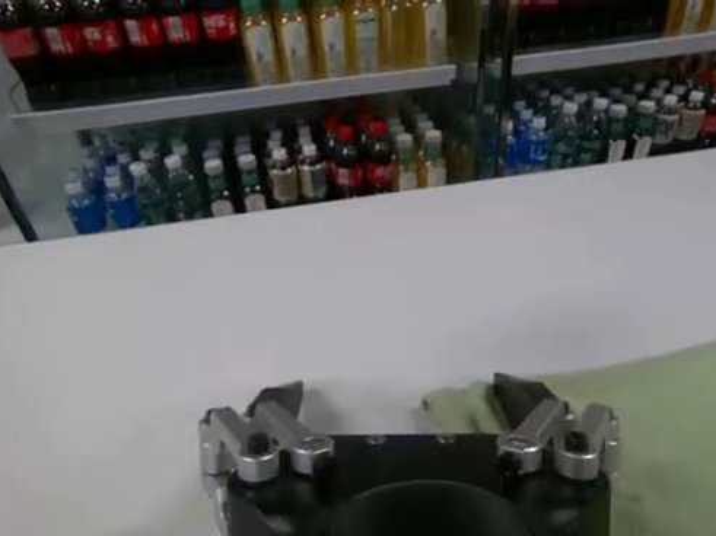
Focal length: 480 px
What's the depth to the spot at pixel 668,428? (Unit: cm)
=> 20.5 centimetres
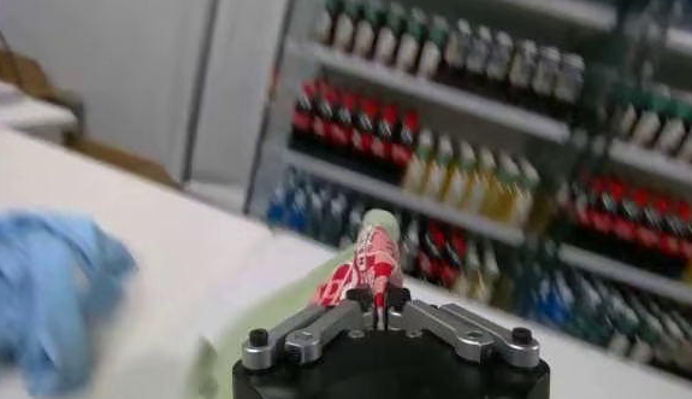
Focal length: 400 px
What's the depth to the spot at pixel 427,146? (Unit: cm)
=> 131.4 centimetres
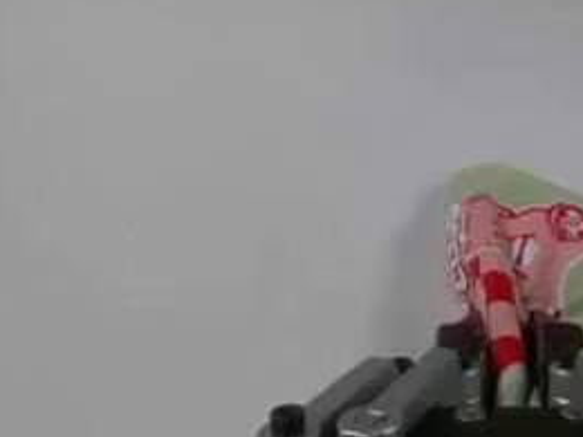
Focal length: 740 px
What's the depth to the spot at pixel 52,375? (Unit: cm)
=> 22.6 centimetres
